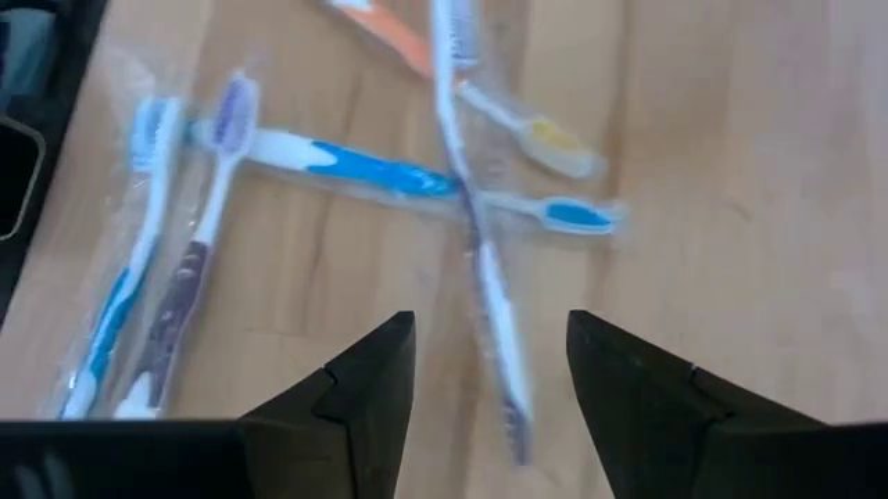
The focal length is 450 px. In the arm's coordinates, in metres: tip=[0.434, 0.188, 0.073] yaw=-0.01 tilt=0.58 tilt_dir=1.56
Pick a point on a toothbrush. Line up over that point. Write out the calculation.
Toothbrush: at (236, 122)
Where the gripper would land: (473, 335)
Offset right in the picture ≈ -0.091 m
Offset up in the picture ≈ 0.080 m
Picture right, in the arm's axes = (cos(yaw), sin(yaw)) = (cos(-0.01), sin(-0.01)) = (1.000, -0.010)
Picture up, in the arm's axes = (-sin(yaw), cos(yaw)) = (0.010, 1.000)
Move = offset right × picture right + offset up × picture up = -0.091 × (1.000, -0.010) + 0.080 × (0.010, 1.000) = (-0.090, 0.081) m
New position = tip + move = (0.434, 0.188) + (-0.090, 0.081) = (0.344, 0.269) m
Distance to move = √((-0.090)² + 0.081²) = 0.121 m
Lined up before the move (within 0.02 m)? 0.121 ≥ 0.02, so no
